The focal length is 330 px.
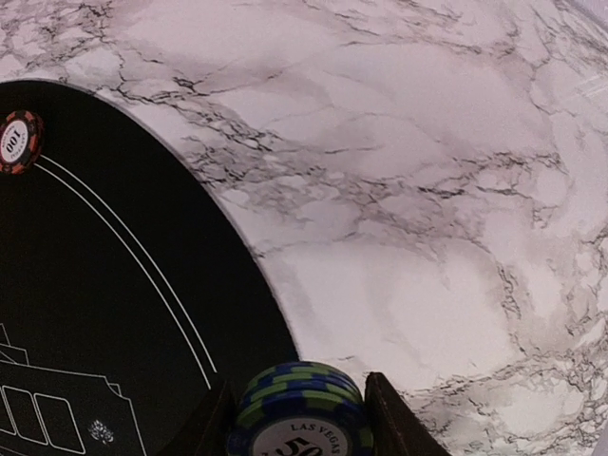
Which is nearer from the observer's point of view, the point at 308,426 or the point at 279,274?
the point at 308,426

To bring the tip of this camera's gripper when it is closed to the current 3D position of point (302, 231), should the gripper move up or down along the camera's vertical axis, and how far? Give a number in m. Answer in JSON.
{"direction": "up", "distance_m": 0.049}

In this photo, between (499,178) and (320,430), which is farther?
(499,178)

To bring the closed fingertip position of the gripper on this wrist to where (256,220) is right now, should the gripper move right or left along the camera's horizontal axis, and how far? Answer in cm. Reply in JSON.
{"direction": "left", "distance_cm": 2.1}

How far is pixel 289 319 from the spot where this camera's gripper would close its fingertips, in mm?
74

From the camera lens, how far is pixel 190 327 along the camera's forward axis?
16.2cm

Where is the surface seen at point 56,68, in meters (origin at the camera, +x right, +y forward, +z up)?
(-0.158, 0.159, 0.104)

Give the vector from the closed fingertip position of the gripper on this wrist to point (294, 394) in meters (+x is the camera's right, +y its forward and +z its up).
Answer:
(-0.002, -0.021, 0.011)

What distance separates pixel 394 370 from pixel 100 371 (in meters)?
0.174

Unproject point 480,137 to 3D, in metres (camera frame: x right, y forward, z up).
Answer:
(0.114, 0.176, 0.054)

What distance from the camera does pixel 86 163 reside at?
15.8 centimetres

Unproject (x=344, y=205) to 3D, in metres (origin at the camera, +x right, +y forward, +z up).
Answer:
(0.025, 0.170, 0.010)

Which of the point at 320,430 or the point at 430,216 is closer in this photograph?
the point at 320,430

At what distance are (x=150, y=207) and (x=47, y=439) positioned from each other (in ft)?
0.637

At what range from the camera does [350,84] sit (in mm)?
171

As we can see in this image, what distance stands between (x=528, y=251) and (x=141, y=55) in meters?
0.273

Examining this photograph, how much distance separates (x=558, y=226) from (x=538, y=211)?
2.4cm

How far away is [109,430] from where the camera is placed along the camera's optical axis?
157 mm

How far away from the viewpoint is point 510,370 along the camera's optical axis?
6.95 inches

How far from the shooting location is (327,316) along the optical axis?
0.554ft

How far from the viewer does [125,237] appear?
0.525 feet

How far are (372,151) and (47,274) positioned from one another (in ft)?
0.664

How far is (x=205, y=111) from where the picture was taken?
16.6 centimetres

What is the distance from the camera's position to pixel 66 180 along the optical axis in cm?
15.7

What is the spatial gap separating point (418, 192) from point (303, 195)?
0.064m
